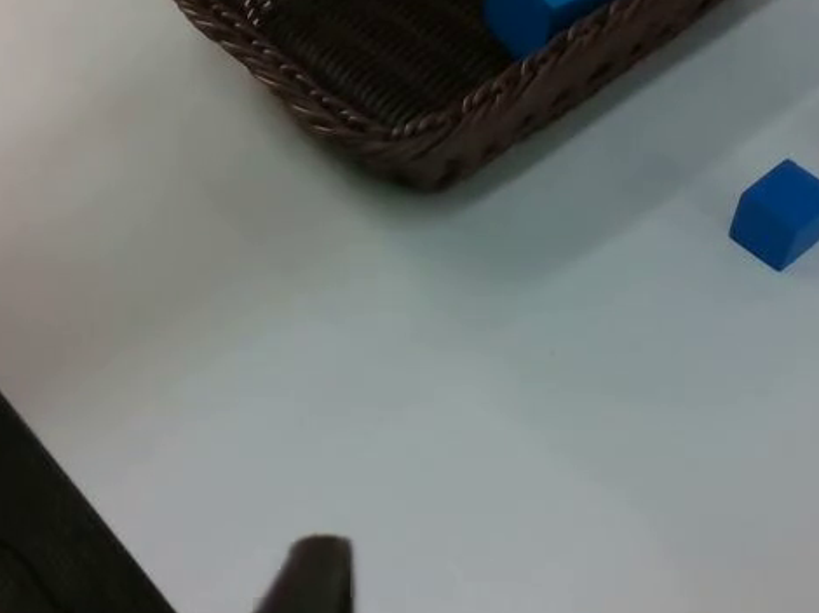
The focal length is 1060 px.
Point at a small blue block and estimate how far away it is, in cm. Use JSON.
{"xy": [786, 211], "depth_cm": 45.2}
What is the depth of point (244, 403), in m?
0.448
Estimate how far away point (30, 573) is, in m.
1.270
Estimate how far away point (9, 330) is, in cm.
47.8
